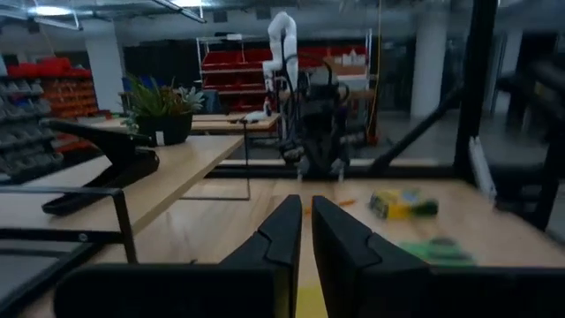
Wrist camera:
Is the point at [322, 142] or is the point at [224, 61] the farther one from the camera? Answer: The point at [224, 61].
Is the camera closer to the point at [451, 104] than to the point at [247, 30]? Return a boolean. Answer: True
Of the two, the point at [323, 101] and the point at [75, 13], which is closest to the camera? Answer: The point at [323, 101].
